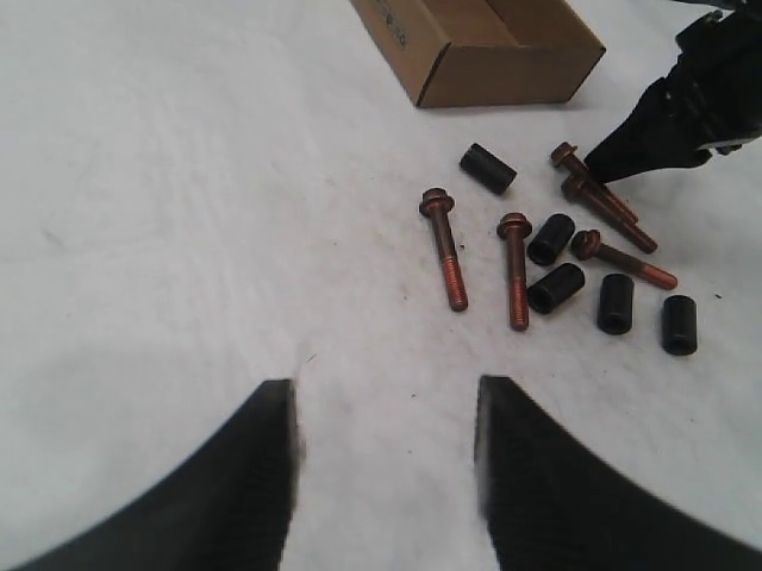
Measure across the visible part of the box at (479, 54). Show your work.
Actual size ~ 16.3 cm
Endpoints: (381, 54), (603, 54)
Size in the image = 603 - 381 = 222 px
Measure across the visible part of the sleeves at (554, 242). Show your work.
Actual size ~ 1.8 cm
Endpoints: (538, 230), (564, 249)
Size in the image = sqrt((564 - 538)**2 + (249 - 230)**2) = 32 px
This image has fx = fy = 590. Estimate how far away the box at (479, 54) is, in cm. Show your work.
Distance from the camera = focal length * actual size / size in the image = 590 * 16.3 / 222 = 43.3 cm
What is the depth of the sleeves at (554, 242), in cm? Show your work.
Distance from the camera = focal length * actual size / size in the image = 590 * 1.8 / 32 = 33.2 cm
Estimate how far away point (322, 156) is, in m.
0.335
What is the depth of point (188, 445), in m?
0.217
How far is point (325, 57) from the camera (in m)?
0.390
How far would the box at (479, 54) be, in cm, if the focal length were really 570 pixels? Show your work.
Distance from the camera = focal length * actual size / size in the image = 570 * 16.3 / 222 = 41.9 cm
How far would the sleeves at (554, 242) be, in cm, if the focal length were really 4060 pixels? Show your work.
Distance from the camera = focal length * actual size / size in the image = 4060 * 1.8 / 32 = 228.4 cm
